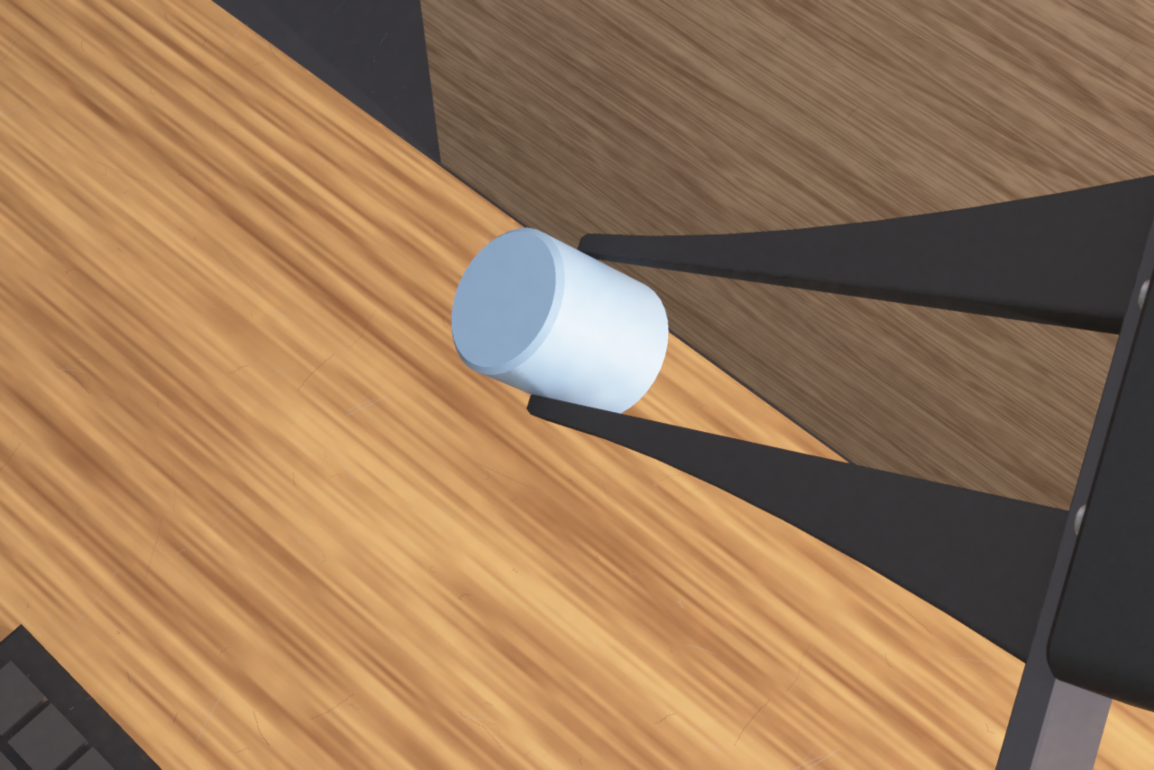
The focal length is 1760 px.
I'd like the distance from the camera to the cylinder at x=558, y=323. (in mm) 330
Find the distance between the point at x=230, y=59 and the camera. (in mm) 648
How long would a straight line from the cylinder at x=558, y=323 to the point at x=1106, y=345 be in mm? 713
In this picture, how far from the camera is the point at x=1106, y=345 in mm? 978
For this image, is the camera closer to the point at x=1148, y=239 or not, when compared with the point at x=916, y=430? Yes.
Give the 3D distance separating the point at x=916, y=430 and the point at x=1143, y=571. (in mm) 964
